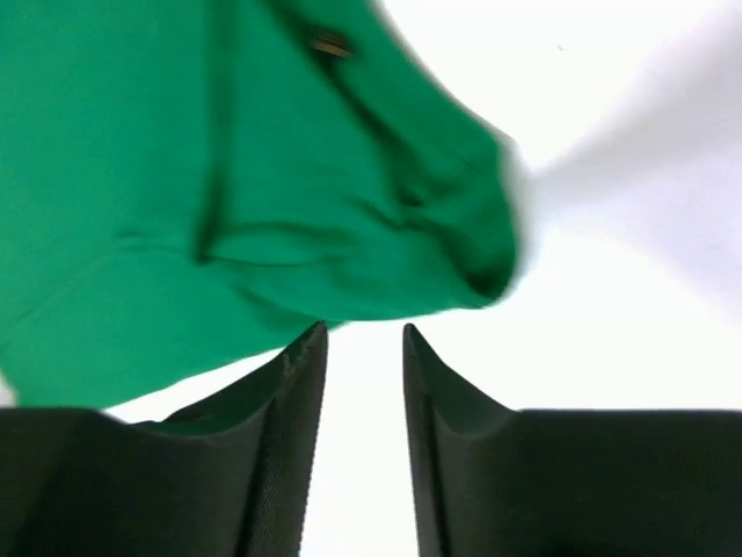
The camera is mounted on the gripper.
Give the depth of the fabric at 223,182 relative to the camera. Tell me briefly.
Depth: 239 mm.

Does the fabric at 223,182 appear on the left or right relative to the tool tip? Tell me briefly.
Looks like left.

